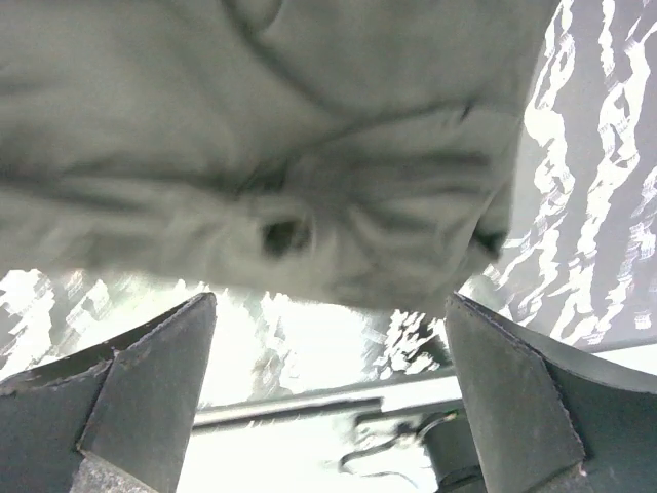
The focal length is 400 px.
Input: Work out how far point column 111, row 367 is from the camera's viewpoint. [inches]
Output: 3.3 in.
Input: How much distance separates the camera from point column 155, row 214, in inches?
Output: 10.0 in.
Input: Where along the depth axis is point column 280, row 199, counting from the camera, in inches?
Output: 9.9 in.
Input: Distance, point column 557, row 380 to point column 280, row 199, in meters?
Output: 0.199 m.
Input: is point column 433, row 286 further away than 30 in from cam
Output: No.
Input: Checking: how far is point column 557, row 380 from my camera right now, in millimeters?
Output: 76 mm.
